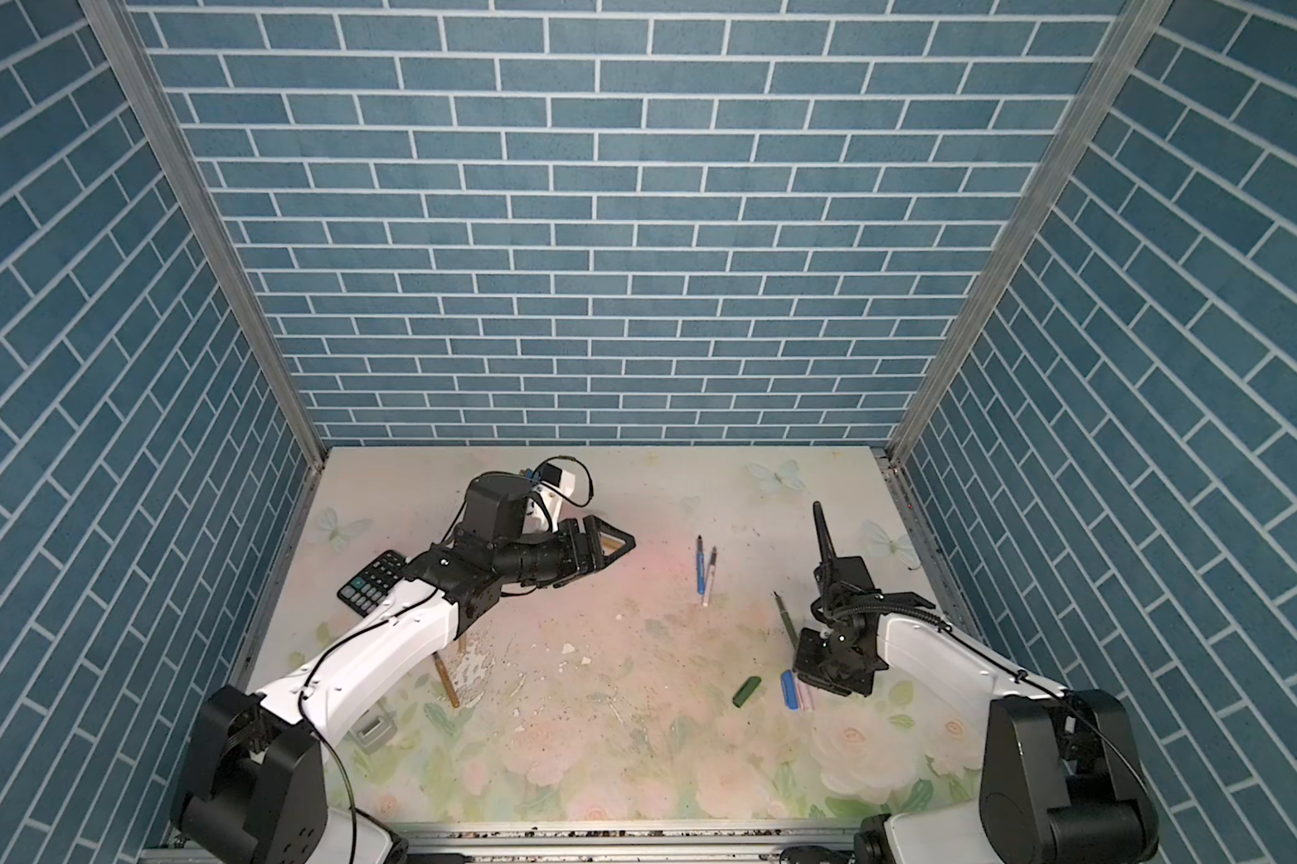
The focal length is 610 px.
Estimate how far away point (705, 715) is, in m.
0.90
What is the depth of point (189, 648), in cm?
87.2
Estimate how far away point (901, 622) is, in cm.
62.2
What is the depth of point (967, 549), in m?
1.06
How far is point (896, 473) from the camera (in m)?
1.27
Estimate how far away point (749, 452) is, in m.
1.27
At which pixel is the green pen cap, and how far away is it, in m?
(745, 691), 0.913 m
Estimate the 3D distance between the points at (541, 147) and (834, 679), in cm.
81.4
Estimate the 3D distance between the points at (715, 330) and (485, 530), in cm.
63.2
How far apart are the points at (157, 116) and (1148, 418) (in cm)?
127.0
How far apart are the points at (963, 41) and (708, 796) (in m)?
1.01
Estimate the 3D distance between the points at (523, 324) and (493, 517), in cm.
53.8
